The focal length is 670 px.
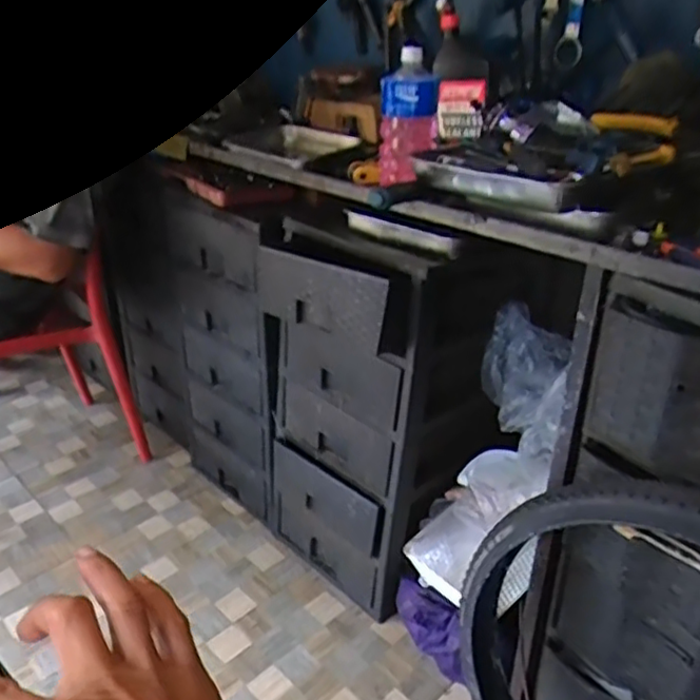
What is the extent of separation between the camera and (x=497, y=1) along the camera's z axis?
3.877 ft

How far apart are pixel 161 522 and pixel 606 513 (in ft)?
3.834

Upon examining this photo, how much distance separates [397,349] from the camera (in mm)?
1129

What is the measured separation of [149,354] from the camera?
6.293 ft

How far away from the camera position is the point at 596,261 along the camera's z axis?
814mm

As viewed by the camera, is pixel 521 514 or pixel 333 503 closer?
pixel 521 514

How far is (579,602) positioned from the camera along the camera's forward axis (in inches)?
40.59

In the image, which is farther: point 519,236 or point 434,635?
point 434,635

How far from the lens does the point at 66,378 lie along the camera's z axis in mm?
2244

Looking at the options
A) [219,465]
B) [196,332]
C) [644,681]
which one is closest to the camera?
[644,681]

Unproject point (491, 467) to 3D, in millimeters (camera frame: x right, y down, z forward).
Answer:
(270, 224, 1280)

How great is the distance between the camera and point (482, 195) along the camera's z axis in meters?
0.862

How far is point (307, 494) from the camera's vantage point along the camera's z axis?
4.668 ft

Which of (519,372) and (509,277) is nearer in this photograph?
(519,372)

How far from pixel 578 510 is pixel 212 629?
0.891 meters

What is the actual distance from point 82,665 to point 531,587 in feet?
3.054

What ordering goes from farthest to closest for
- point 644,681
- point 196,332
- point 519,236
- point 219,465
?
point 219,465, point 196,332, point 644,681, point 519,236

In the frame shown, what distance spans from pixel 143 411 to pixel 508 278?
120.5cm

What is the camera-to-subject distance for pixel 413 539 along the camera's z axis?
4.451 feet

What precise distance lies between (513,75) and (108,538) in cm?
135.6

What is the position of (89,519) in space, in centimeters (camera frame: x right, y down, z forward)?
(-64.4, 41.8, 166.0)

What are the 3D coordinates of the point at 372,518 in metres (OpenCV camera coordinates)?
(0.044, 0.323, 1.292)

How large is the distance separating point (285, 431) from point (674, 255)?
894 mm
